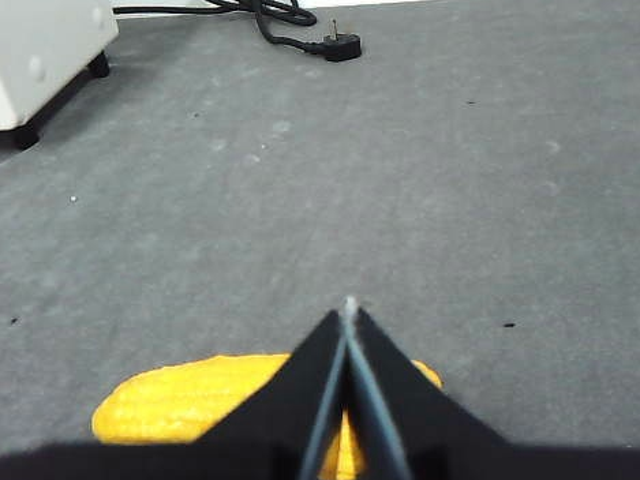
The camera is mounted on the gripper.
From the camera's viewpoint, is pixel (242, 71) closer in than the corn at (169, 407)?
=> No.
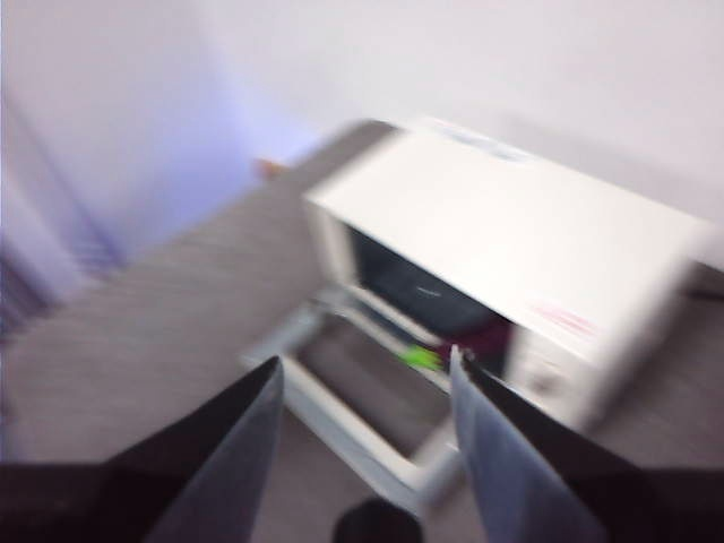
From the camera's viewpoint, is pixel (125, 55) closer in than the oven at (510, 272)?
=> No.
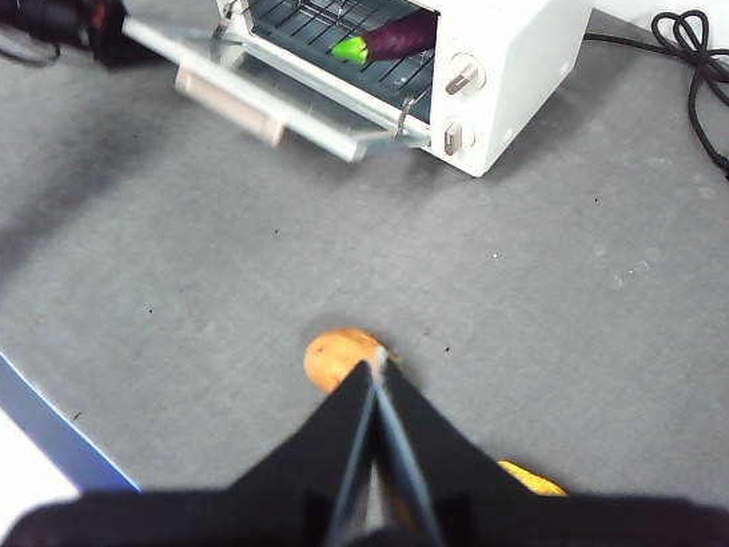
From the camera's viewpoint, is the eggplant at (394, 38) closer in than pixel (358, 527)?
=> No.
